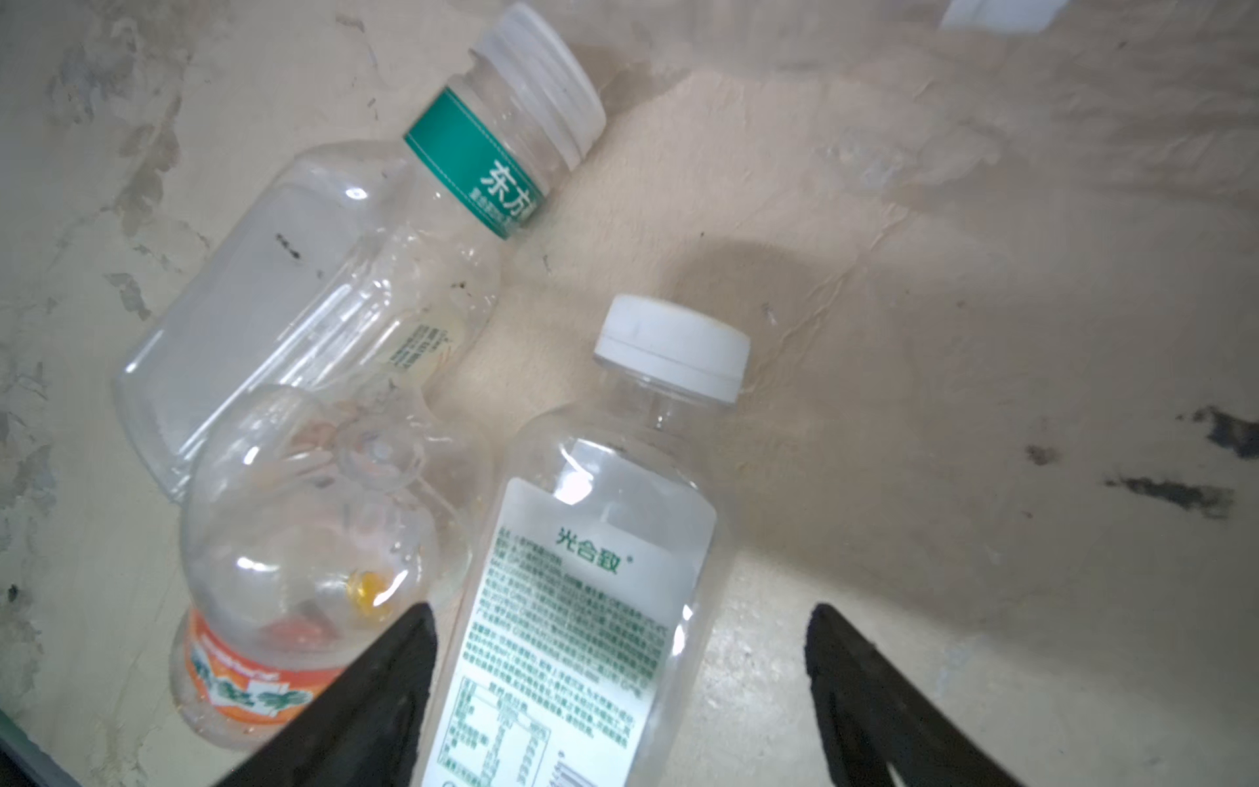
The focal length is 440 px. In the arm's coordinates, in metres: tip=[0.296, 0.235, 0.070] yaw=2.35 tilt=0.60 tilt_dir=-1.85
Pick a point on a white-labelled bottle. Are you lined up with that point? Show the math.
White-labelled bottle: at (599, 566)
Going straight down, the gripper lands at: (634, 615)
Gap right in the image: about -0.009 m
Gap up in the image: about 0.010 m
Image right, in the arm's axes = (cos(yaw), sin(yaw)) = (cos(2.35), sin(2.35)) = (-0.703, 0.711)
Image up, in the arm's axes = (-sin(yaw), cos(yaw)) = (-0.711, -0.703)
Move = gap right * image right + gap up * image up = -0.009 * (-0.703, 0.711) + 0.010 * (-0.711, -0.703) = (-0.001, -0.013) m
Target = tip + move = (0.296, 0.235) + (-0.001, -0.013) = (0.295, 0.222) m
Length of the move = sqrt((-0.001)^2 + (-0.013)^2) = 0.013 m
Lined up (within 0.02 m)? 0.013 < 0.02, so yes
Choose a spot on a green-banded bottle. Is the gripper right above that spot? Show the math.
Green-banded bottle: at (326, 292)
Going straight down, the gripper lands at: (634, 615)
Gap right in the image: about -0.079 m
Gap up in the image: about 0.075 m
Image right, in the arm's axes = (cos(yaw), sin(yaw)) = (cos(2.35), sin(2.35)) = (-0.703, 0.711)
Image up, in the arm's axes = (-sin(yaw), cos(yaw)) = (-0.711, -0.703)
Move = gap right * image right + gap up * image up = -0.079 * (-0.703, 0.711) + 0.075 * (-0.711, -0.703) = (0.002, -0.109) m
Target = tip + move = (0.296, 0.235) + (0.002, -0.109) = (0.298, 0.126) m
Length of the move = sqrt(0.002^2 + (-0.109)^2) = 0.109 m
Lined up (within 0.02 m)? 0.109 >= 0.02, so no
